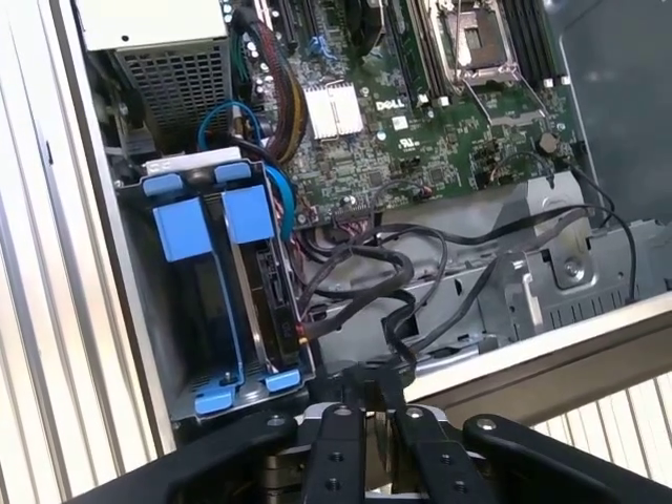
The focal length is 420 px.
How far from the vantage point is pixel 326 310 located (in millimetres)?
271

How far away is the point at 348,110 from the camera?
13.87 inches

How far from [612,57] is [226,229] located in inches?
14.87

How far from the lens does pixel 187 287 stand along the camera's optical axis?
0.33 m

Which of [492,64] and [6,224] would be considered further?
[492,64]

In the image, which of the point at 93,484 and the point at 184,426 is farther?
the point at 93,484

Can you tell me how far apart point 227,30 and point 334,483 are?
7.83 inches

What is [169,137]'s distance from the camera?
0.29 meters

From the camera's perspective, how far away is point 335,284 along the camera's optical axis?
35.6cm

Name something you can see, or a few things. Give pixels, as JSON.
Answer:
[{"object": "blue cable", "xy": [282, 188]}, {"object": "black disk wire", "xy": [394, 315]}]

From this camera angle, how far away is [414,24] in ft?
1.21

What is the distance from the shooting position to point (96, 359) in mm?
326

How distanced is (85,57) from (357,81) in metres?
0.23

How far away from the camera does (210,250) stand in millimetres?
197

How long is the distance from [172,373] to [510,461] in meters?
0.18

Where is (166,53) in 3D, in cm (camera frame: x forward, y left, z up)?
(19.6, 8.1, 9.7)

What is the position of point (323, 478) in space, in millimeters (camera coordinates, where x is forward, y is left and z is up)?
(80, 3, -43)

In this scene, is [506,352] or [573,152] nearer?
[506,352]
